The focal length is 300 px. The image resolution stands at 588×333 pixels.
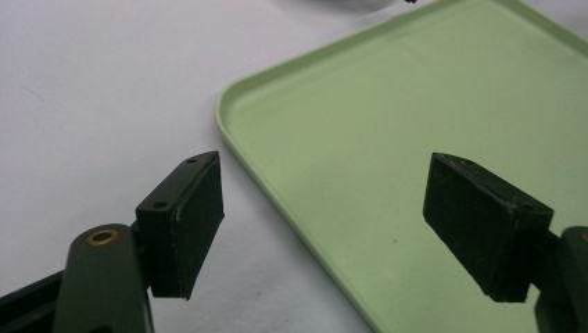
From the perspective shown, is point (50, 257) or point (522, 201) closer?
point (522, 201)

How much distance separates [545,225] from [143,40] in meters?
0.259

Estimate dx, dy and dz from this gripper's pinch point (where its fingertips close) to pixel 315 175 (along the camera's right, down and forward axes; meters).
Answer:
(0.003, 0.003, 0.073)

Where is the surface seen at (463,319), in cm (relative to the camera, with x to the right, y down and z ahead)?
(8.7, 7.9, 15.3)

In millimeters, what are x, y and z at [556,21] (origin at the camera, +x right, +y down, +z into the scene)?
(312, -173, 356)

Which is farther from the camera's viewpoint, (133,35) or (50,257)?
(133,35)

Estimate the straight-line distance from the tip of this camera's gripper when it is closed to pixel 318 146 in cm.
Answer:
8.7

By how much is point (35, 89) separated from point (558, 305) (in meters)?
0.263

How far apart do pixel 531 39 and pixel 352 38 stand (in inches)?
8.62

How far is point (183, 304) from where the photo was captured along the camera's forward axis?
139 millimetres

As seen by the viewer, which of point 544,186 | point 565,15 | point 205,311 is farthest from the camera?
point 565,15

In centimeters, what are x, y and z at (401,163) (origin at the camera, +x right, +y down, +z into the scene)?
(7.2, -0.3, 20.2)

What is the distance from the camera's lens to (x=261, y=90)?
0.213 m

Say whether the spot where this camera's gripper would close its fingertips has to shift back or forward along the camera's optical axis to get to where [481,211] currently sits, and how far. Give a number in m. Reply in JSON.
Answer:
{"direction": "back", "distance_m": 0.033}

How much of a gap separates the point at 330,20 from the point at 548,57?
0.230 metres

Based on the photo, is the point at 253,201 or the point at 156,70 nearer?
the point at 253,201

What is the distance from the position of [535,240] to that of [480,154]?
172 millimetres

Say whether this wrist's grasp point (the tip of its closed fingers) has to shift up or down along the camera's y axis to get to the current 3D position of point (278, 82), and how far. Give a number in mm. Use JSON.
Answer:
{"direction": "up", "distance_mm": 63}

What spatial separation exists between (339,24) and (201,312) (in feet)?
0.860

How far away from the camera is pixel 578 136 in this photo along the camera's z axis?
24.9 centimetres

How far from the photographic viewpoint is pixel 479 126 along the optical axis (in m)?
0.235

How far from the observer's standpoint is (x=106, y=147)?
17.5cm

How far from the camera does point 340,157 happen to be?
19.5 cm

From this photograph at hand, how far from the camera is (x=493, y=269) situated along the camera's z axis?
0.074 meters

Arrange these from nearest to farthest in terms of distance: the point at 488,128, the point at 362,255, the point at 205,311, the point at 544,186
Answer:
1. the point at 205,311
2. the point at 362,255
3. the point at 544,186
4. the point at 488,128

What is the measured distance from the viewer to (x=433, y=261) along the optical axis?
0.168 meters

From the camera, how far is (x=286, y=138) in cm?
19.6
